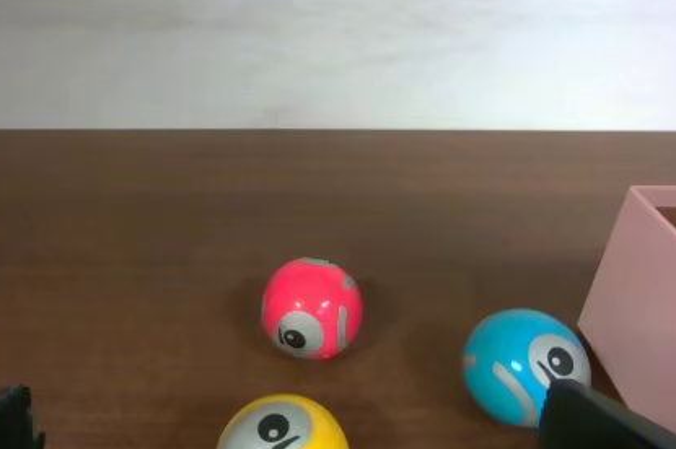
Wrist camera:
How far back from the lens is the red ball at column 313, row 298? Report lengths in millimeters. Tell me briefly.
It's about 291 mm away.
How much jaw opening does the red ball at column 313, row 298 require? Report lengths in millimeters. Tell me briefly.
About 55 mm, judging by the image.
